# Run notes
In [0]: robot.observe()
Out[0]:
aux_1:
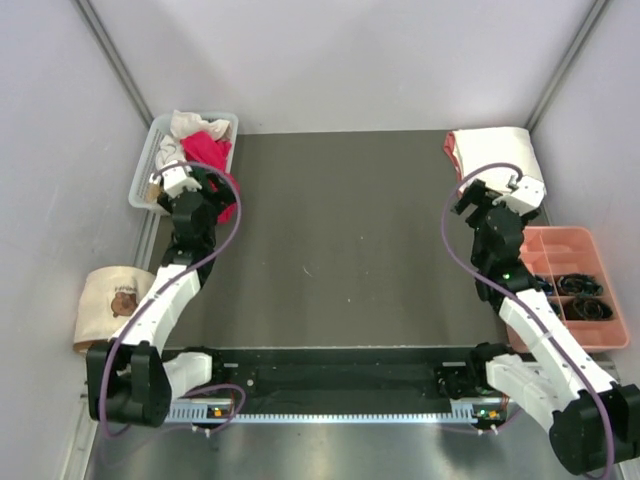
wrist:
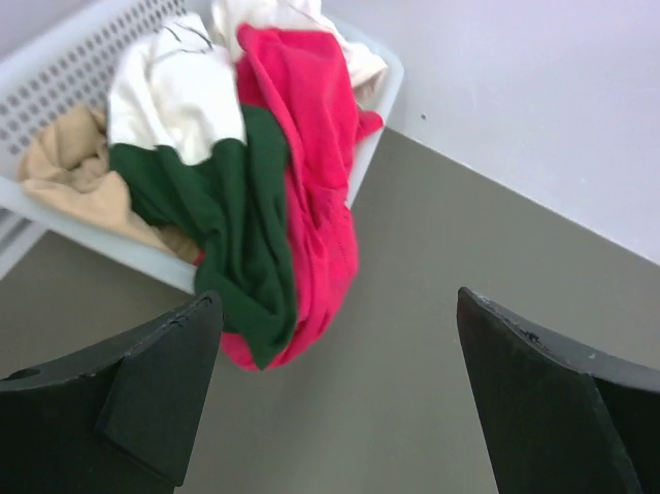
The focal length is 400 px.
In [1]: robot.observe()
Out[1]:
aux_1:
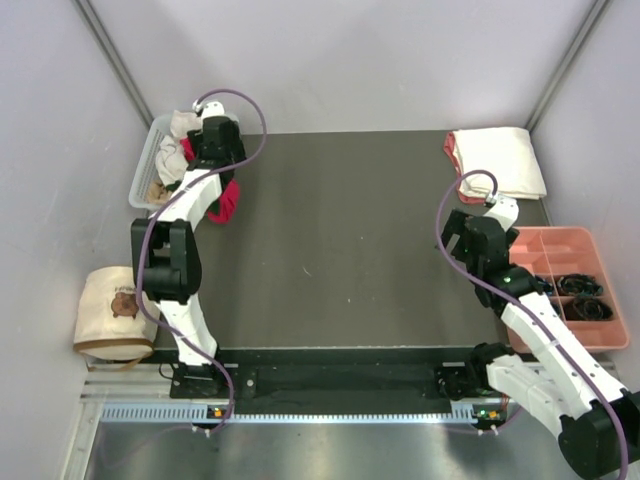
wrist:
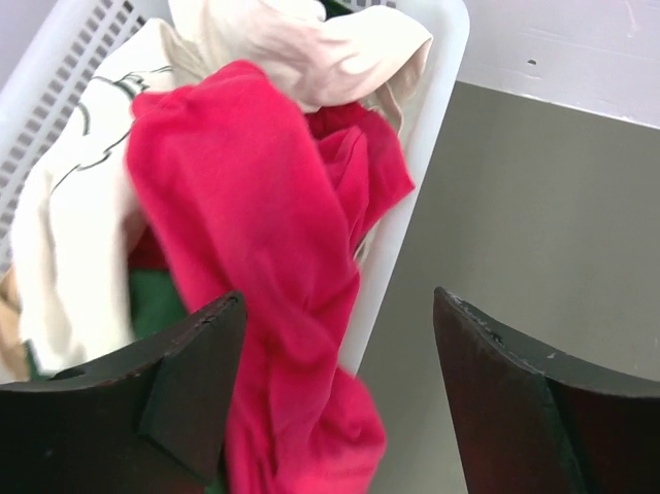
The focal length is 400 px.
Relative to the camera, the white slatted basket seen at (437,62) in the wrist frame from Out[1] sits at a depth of 9.3 inches.
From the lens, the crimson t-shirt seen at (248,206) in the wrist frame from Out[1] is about 6.3 inches away.
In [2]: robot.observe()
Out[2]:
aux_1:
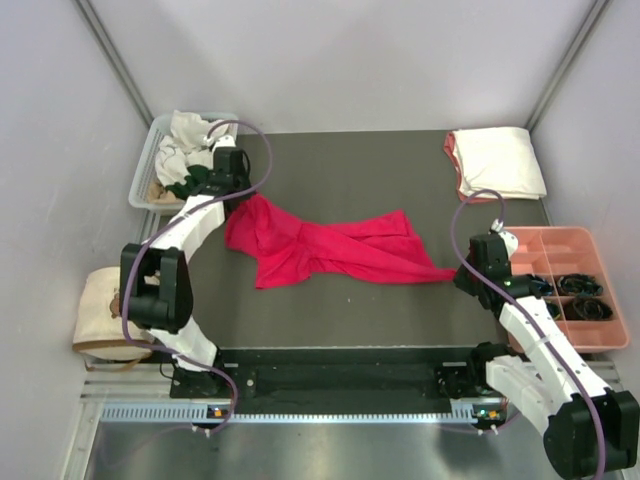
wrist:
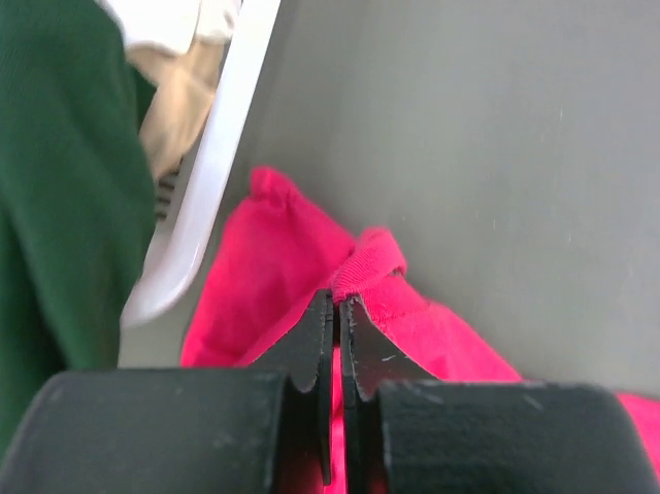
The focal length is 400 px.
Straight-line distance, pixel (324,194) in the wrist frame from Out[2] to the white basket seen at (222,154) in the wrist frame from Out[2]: 4.4 inches.
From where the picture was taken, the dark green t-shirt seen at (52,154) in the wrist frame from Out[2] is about 4.9 inches away.
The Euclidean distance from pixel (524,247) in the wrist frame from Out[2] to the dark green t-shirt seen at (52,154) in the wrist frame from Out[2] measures 10.7 inches.
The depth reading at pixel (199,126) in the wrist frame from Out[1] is 6.7 inches.
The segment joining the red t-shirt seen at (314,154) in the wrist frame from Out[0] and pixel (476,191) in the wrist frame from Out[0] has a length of 12.7 inches.
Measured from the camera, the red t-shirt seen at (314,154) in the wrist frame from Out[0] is 11.4 inches away.
